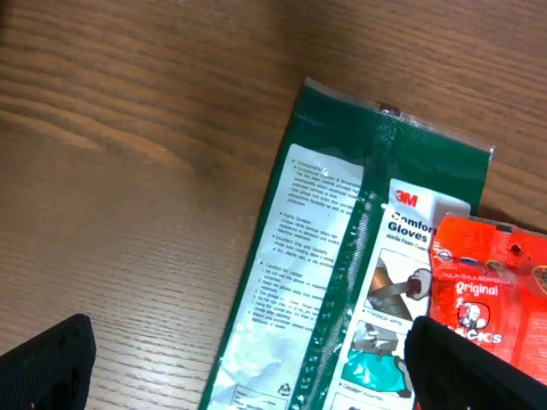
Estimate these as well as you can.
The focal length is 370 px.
If you stuck a marker halfway between the red snack packet located at (514, 275) and the green pack located at (367, 169), which side of the marker would the red snack packet located at (514, 275) be on, left or right?
right
Suppose the green pack located at (367, 169) gets nudged to the left in the picture; would it end up more centred?
yes
